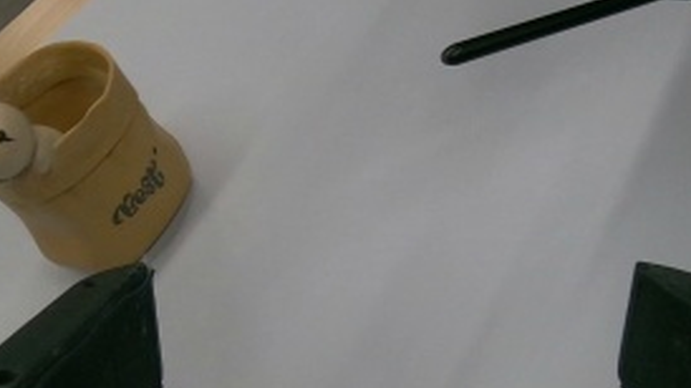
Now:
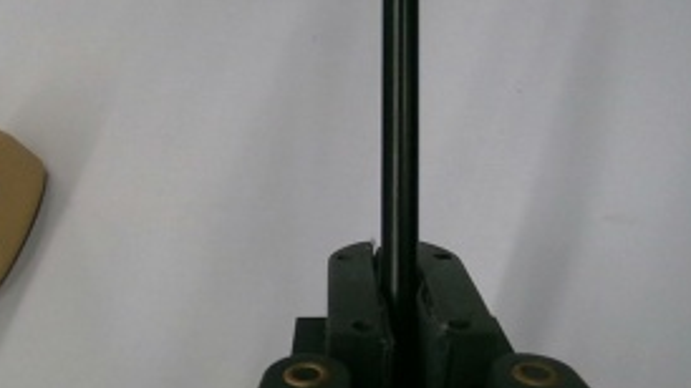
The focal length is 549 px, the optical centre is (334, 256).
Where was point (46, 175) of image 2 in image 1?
[191, 180]
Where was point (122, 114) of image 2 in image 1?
[269, 145]
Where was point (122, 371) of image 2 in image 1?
[251, 353]
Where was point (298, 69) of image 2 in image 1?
[433, 142]
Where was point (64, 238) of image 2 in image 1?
[203, 235]
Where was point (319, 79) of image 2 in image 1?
[450, 154]
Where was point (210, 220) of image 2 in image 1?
[345, 245]
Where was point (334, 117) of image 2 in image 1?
[461, 185]
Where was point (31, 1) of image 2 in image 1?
[188, 36]
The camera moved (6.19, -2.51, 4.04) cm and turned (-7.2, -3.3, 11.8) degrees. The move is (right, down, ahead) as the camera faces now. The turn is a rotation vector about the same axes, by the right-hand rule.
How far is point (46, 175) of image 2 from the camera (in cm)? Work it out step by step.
Match in image 1: (191, 180)
Lens distortion: small
Without the rotation = (191, 180) rotated by (7.2, 3.3, -11.8) degrees = (202, 138)
Parallax in x = 202 - 46 = 156 px
Pixels from centre = 202 - 334 = -132 px
Depth = (focal length * move right - pixels from centre * move ahead) / parallax = (549 * 6.19 - (-132) * 4.04) / 156 = (3398.31 - (-533.28)) / 156 = 3931.59 / 156 = 25.2 cm
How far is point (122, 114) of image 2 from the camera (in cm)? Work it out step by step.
Match in image 1: (269, 145)
Lens distortion: small
Without the rotation = (269, 145) rotated by (7.2, 3.3, -11.8) degrees = (270, 85)
Parallax in x = 270 - 122 = 148 px
Pixels from centre = 270 - 334 = -64 px
Depth = (focal length * move right - pixels from centre * move ahead) / parallax = (549 * 6.19 - (-64) * 4.04) / 148 = (3398.31 - (-258.56)) / 148 = 3656.87 / 148 = 24.7 cm
